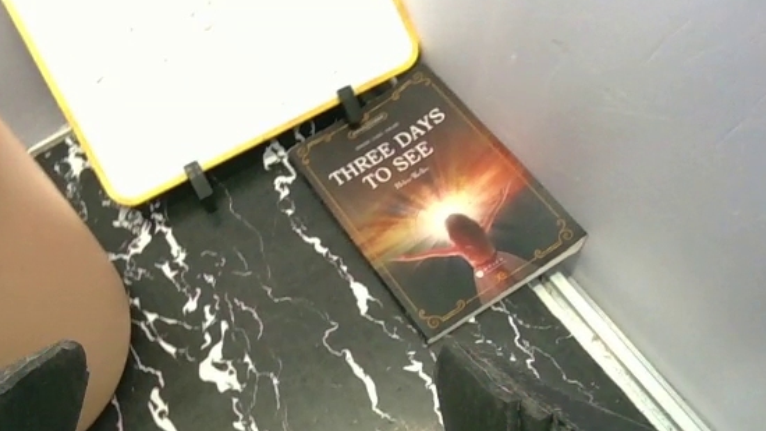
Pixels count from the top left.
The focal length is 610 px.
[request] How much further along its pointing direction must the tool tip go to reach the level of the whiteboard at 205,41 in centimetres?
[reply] 39.8 cm
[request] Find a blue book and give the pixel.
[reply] I don't see a blue book.
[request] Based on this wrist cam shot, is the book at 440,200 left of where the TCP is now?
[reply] no
